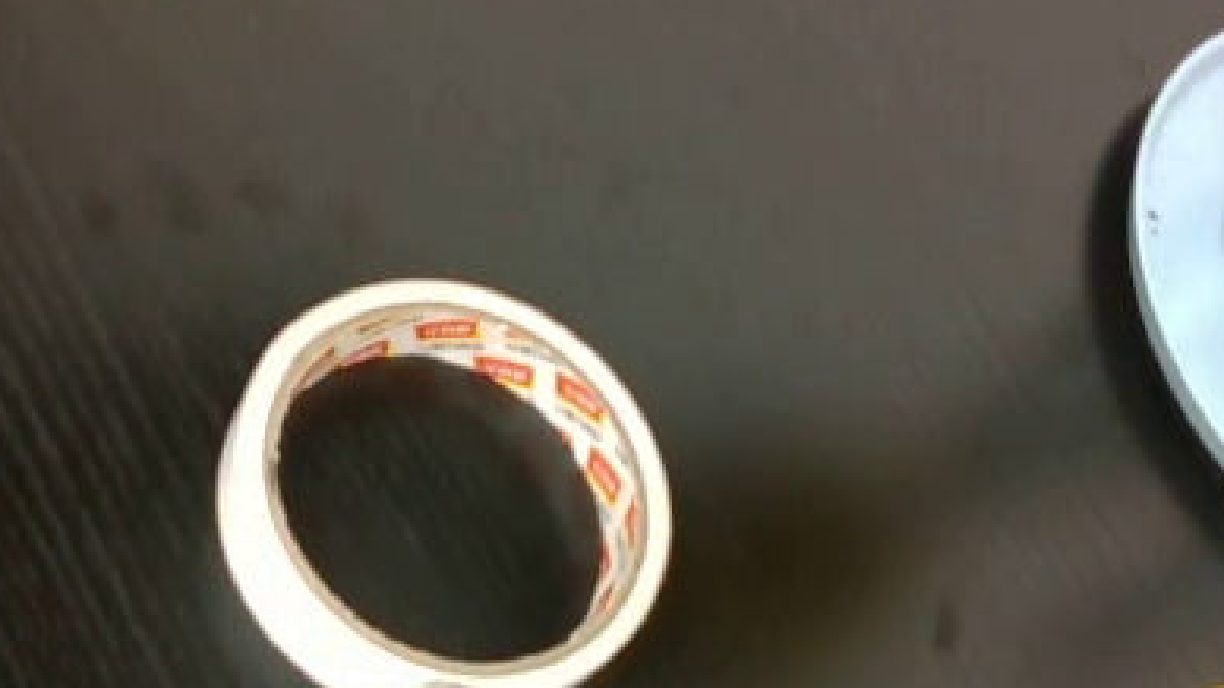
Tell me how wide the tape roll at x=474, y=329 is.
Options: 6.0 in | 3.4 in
3.4 in
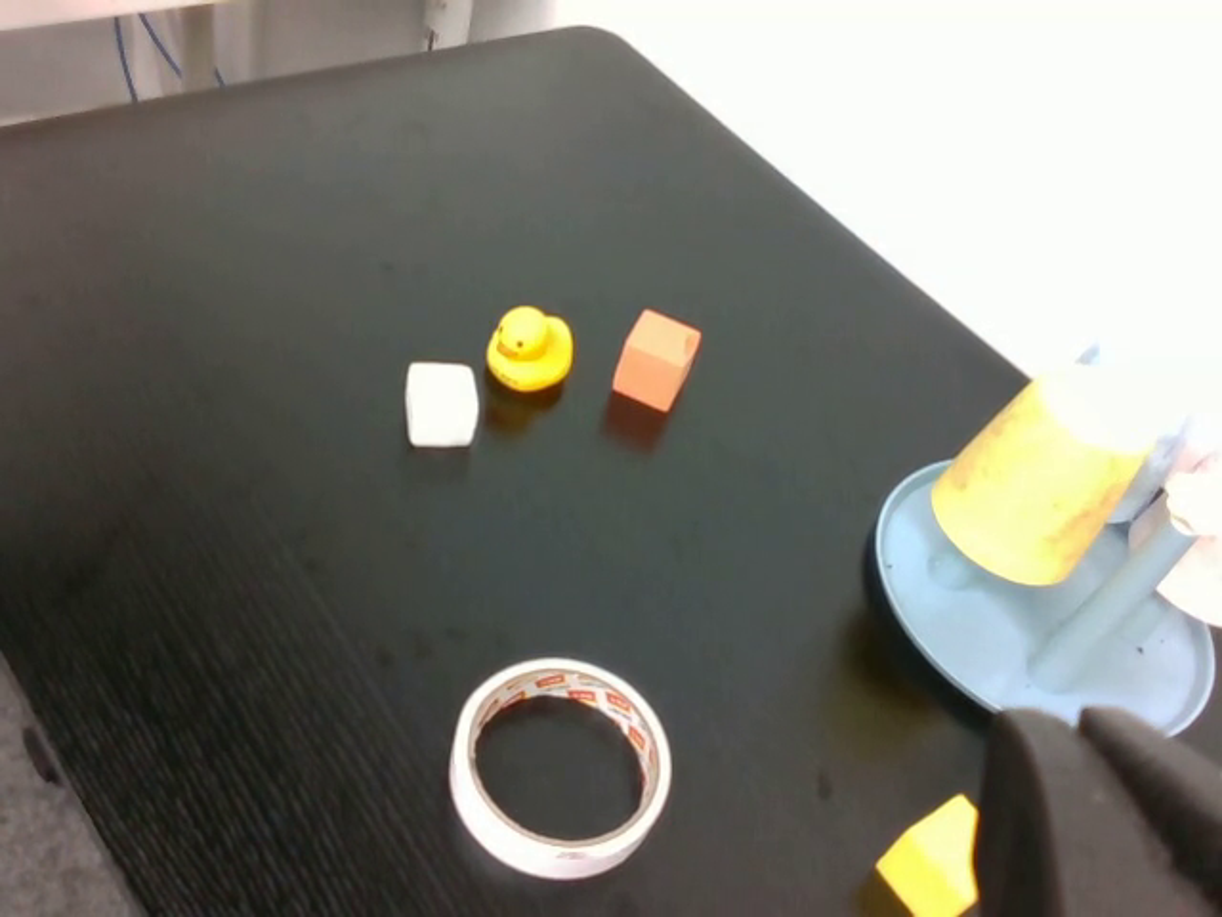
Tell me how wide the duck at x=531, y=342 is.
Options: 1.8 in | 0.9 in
1.8 in
